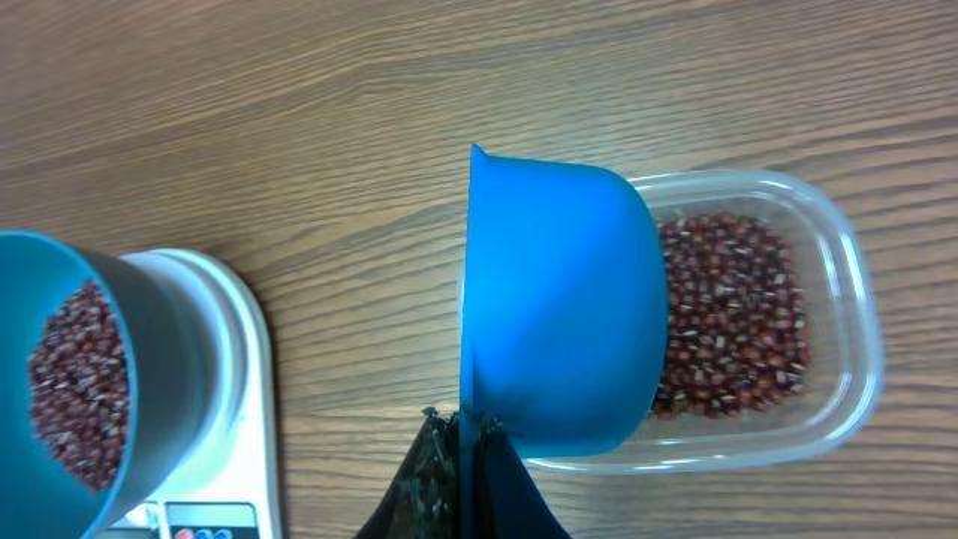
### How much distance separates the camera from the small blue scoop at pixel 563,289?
Close to 9.8cm.

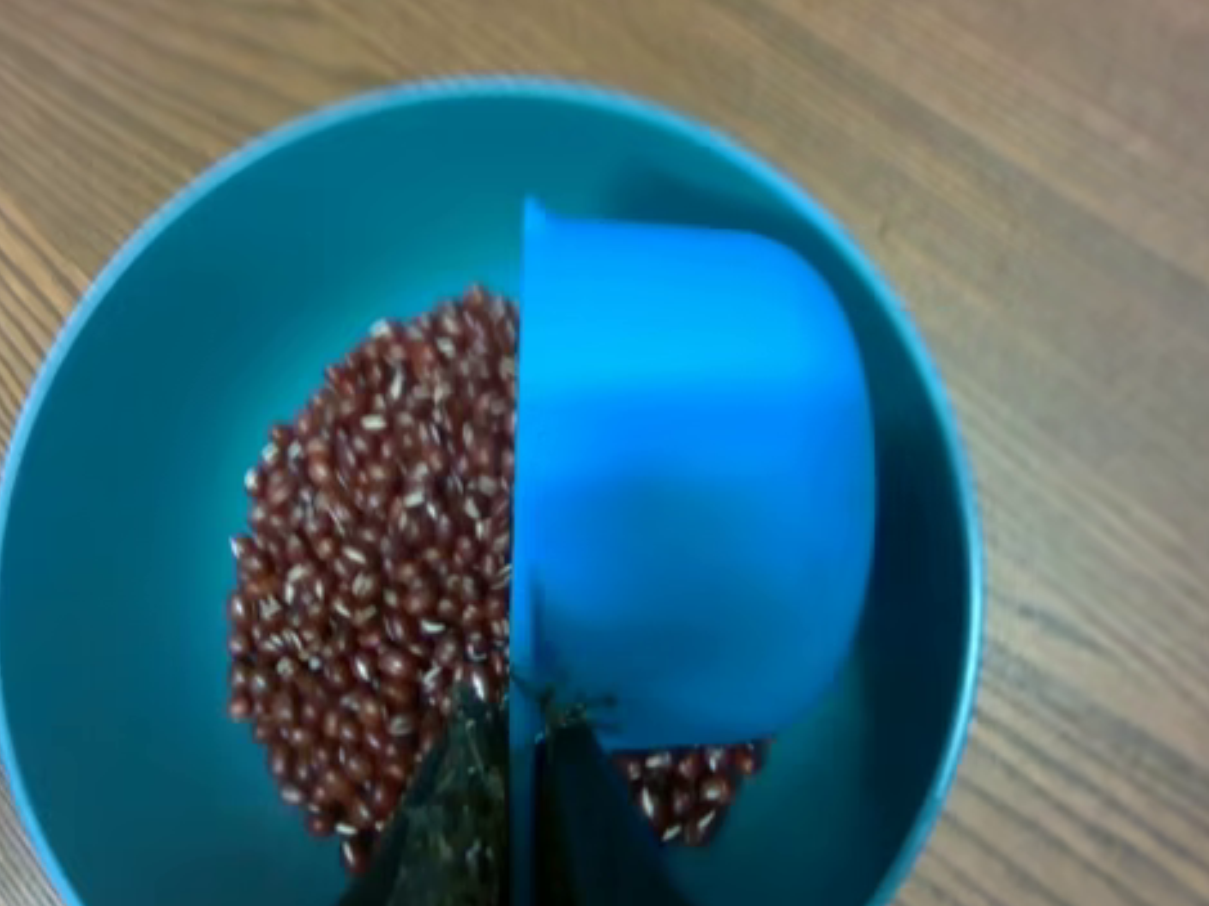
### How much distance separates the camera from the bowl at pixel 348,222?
Close to 17.9cm.

